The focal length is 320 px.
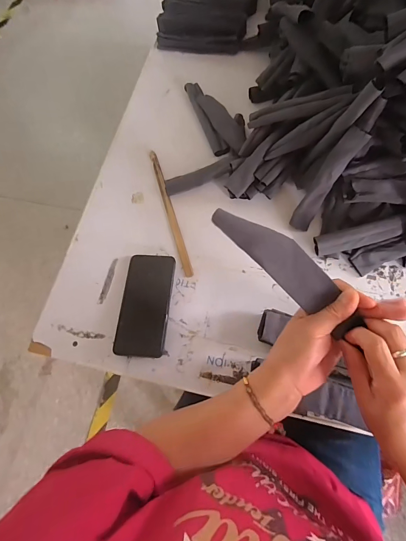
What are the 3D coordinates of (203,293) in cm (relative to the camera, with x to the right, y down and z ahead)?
(0.3, 3.7, 53.8)

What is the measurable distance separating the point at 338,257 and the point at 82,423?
45.54 inches

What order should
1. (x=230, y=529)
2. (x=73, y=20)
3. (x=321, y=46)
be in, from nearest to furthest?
1. (x=230, y=529)
2. (x=321, y=46)
3. (x=73, y=20)

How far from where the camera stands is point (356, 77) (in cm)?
43.3

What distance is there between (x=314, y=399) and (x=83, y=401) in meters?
1.072

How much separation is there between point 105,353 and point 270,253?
335 mm

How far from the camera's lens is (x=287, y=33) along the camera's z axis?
0.541 meters

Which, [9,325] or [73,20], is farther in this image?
[73,20]

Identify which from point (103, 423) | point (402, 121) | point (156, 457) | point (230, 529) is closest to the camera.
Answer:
point (230, 529)

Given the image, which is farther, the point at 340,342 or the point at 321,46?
the point at 321,46

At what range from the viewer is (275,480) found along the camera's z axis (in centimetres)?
34.5

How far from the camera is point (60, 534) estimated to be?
0.218 m

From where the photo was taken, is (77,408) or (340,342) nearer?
(340,342)

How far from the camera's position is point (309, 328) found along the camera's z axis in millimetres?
322

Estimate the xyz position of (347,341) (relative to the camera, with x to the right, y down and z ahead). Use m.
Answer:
(0.150, 0.073, 0.324)

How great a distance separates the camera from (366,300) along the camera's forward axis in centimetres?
31.5

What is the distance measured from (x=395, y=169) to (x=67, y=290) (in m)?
0.572

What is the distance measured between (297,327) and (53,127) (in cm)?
186.4

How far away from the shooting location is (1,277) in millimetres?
1404

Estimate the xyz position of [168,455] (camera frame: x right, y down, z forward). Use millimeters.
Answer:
(-35, 191, 351)

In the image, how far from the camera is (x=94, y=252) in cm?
57.1

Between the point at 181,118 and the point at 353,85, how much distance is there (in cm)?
33.6

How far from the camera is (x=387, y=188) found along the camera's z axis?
46.2 centimetres
